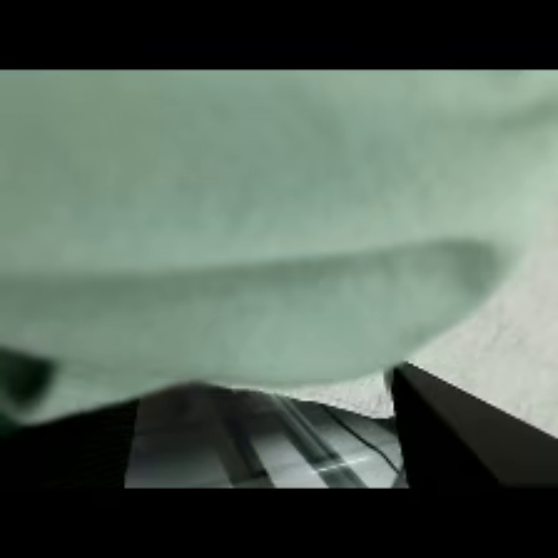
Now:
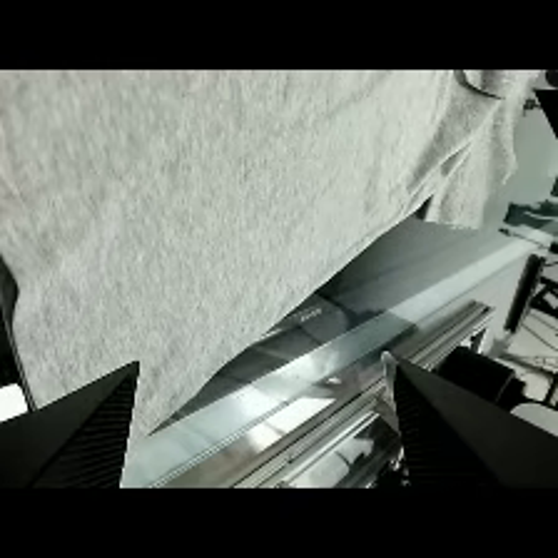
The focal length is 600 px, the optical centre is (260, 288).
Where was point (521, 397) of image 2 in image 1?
out of view
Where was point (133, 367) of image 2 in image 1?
on the gripper
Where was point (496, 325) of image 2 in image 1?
out of view
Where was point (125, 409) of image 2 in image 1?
on the gripper
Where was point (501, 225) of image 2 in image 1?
out of view
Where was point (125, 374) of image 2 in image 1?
on the gripper
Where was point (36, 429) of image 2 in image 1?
on the gripper
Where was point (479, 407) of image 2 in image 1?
on the gripper
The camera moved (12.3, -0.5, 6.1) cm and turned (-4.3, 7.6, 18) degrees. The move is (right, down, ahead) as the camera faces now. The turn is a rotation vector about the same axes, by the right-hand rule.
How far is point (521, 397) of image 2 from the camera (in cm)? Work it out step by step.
Same point in image 1: out of view, so can't triangulate
Depth ≈ 68.0 cm
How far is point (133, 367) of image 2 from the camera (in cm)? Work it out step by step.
Same point in image 1: it moves with the camera, so can't triangulate
Depth ≈ 11.6 cm
